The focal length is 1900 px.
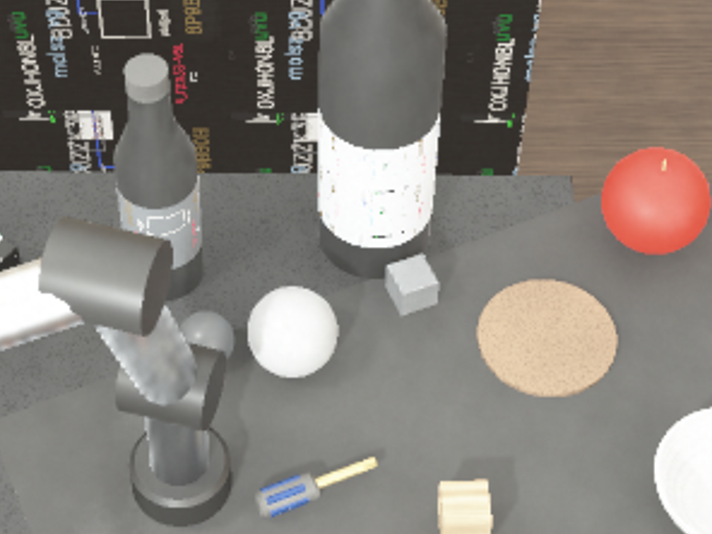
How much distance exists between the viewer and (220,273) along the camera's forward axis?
1472 mm

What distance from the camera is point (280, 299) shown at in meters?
1.378

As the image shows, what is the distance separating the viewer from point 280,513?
134.4 cm

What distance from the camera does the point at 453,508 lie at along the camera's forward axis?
131.6 cm

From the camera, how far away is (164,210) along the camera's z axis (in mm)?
1365

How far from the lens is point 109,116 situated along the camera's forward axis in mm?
1988

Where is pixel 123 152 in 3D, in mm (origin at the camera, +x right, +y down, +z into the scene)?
(-165, -81, 1339)

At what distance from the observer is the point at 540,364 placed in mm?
1423

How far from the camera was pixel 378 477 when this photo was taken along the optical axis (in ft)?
4.486

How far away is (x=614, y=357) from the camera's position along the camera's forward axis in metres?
1.432
